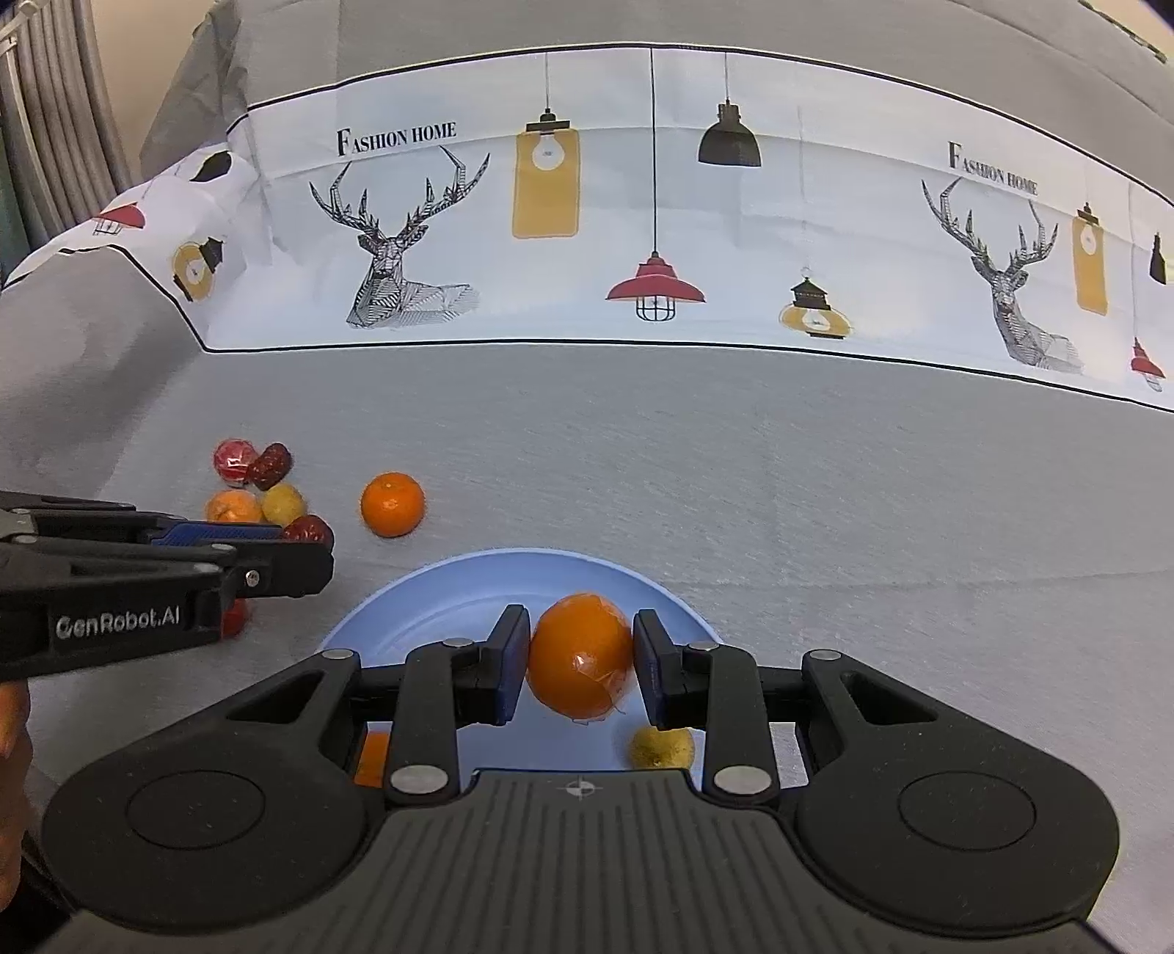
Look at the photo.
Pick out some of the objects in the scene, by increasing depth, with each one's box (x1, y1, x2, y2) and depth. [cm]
1. yellow round fruit: [627, 726, 696, 770], 19.7 cm
2. red round fruit: [222, 599, 250, 638], 24.7 cm
3. blue plate: [321, 549, 721, 786], 25.5 cm
4. yellow round fruit: [261, 483, 307, 528], 29.2 cm
5. red round fruit: [213, 439, 258, 487], 31.3 cm
6. dark red date fruit: [247, 443, 294, 491], 32.1 cm

